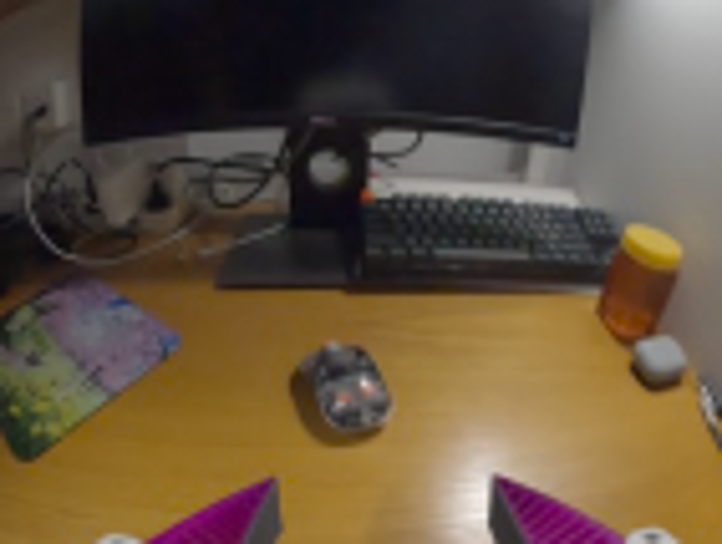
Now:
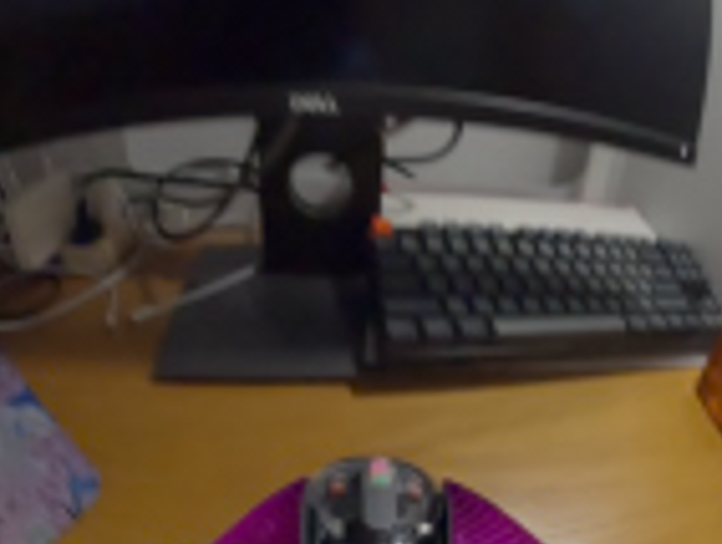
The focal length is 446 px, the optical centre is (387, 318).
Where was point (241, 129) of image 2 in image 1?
[274, 136]
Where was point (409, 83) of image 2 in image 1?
[376, 108]
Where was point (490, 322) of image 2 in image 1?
[431, 250]
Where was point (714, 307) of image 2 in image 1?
[618, 254]
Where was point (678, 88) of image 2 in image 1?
[558, 96]
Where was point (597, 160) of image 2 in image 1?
[536, 155]
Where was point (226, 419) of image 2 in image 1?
[265, 306]
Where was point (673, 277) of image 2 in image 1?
[582, 230]
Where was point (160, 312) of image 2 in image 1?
[219, 251]
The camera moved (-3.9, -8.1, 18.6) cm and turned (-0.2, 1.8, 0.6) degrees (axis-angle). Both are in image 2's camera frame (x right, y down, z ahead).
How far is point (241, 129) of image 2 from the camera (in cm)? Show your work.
Same point in image 1: (274, 136)
Lens distortion: too large to triangulate
Depth ≈ 47.8 cm
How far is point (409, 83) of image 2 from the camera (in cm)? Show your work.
Same point in image 1: (376, 108)
Lens distortion: too large to triangulate
Depth ≈ 22.7 cm
